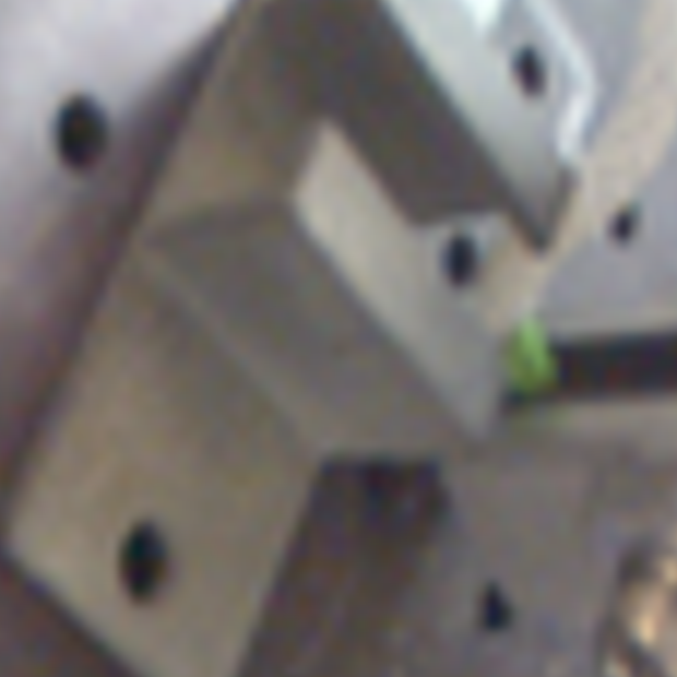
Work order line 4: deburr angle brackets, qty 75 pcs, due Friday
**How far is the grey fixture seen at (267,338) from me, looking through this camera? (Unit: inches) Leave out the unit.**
5.0

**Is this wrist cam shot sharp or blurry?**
Blurry and low-res

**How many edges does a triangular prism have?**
9 edges

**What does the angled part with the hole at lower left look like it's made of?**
It looks like bent sheet metal with a dull grey finish.

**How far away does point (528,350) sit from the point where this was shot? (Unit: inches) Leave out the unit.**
5.3

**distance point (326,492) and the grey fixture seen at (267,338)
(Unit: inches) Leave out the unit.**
0.9

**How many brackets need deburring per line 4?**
75 pcs

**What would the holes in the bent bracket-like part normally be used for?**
They normally take screws or bolts to fasten the part to something.

